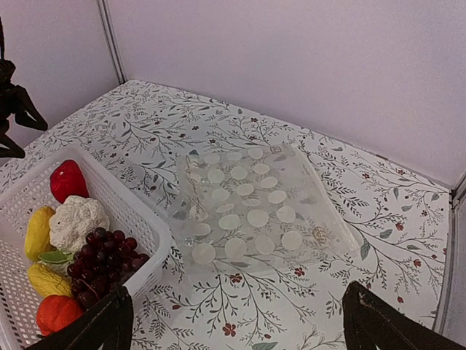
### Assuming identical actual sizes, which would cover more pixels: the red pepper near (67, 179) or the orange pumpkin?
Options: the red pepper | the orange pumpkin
the orange pumpkin

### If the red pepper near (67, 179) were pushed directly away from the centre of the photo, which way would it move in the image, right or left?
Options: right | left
left

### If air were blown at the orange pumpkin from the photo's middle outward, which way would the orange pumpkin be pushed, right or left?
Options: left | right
left

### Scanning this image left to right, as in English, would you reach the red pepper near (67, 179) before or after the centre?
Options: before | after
before

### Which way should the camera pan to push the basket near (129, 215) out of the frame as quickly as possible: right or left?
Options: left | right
right

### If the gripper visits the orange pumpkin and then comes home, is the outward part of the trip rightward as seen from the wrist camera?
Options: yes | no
no

